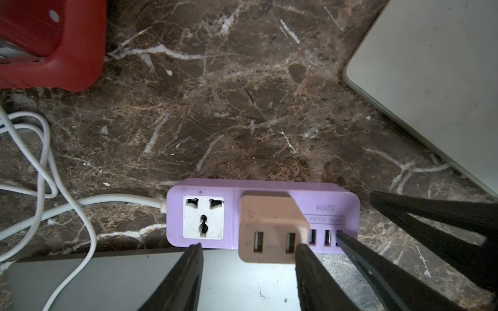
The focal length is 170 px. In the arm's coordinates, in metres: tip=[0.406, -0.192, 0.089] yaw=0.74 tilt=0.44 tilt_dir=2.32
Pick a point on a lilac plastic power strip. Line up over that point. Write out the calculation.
Lilac plastic power strip: at (231, 188)
Spot straight below the gripper: (246, 252)
Gap right in the image ~ -0.012 m
Gap up in the image ~ 0.024 m
Image right, in the arm's axes = (cos(yaw), sin(yaw)) = (cos(0.74), sin(0.74)) = (0.738, 0.674)
Image up, in the arm's axes = (-sin(yaw), cos(yaw)) = (-0.674, 0.738)
Move = gap right * image right + gap up * image up = -0.012 * (0.738, 0.674) + 0.024 * (-0.674, 0.738) = (-0.025, 0.010) m
New position = tip + move = (0.406, -0.192) + (-0.025, 0.010) = (0.381, -0.182) m
Distance to move = sqrt((-0.025)**2 + 0.010**2) = 0.027 m
Lined up before moving (within 0.02 m)? 0.027 >= 0.02, so no
